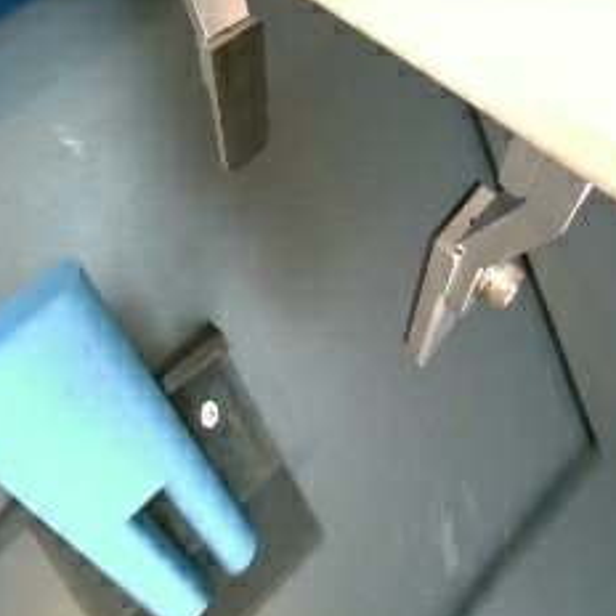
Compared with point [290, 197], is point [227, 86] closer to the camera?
Yep
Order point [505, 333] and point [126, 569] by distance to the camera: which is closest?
Point [126, 569]
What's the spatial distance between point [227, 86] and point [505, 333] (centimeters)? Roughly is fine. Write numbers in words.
Twenty-five centimetres
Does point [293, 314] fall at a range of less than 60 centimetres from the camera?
Yep
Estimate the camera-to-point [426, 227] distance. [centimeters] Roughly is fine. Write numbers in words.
Twenty-eight centimetres
